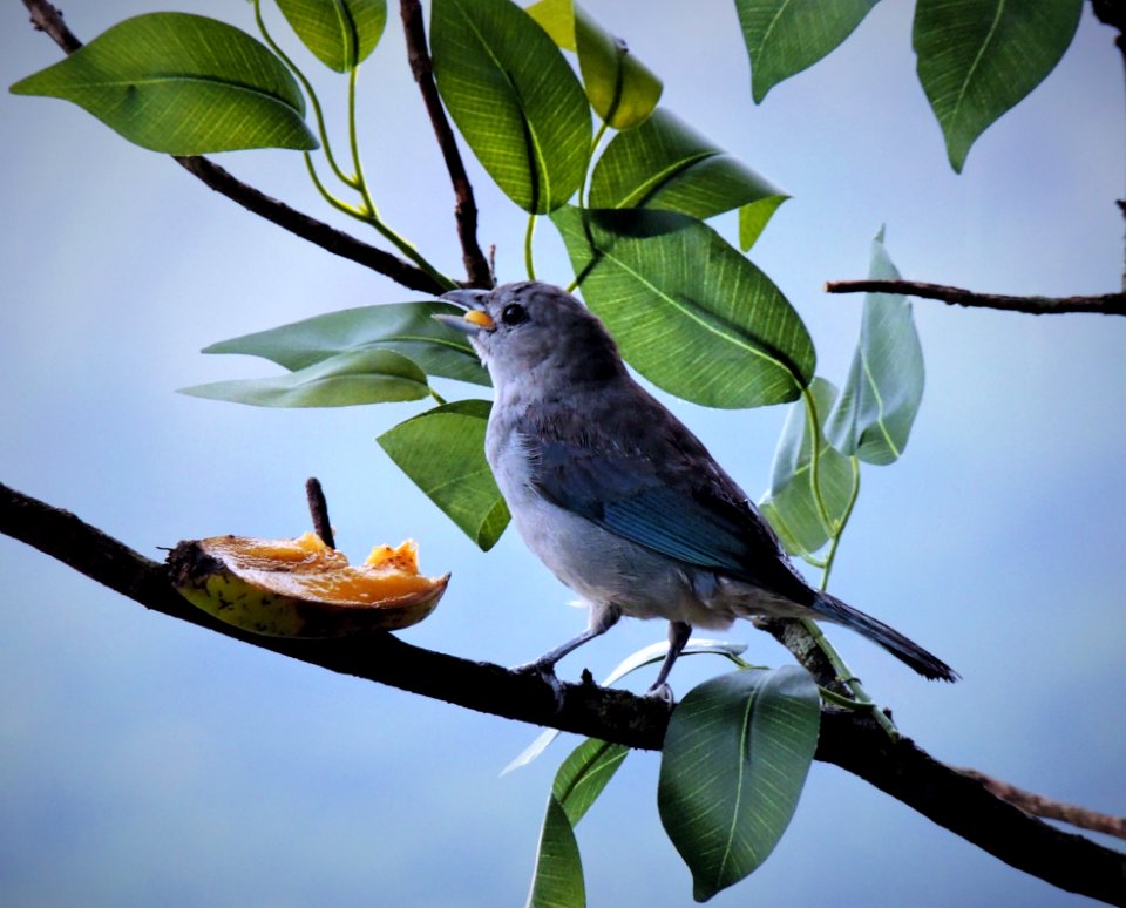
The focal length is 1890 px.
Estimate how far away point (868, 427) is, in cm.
57.7
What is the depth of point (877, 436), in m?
0.58
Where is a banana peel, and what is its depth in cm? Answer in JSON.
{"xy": [304, 587], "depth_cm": 46.5}
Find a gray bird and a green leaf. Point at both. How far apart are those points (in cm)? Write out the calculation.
Gray bird: at (629, 486), depth ≈ 56.6 cm
Green leaf: at (181, 86), depth ≈ 52.5 cm
Difference across the image ≈ 16.8 cm
Depth difference = 56.6 - 52.5 = 4.1 cm
Straight-line distance = √(difference across the image² + depth difference²) = √(16.8² + 4.1²) = 17.3 cm
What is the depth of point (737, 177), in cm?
55.8
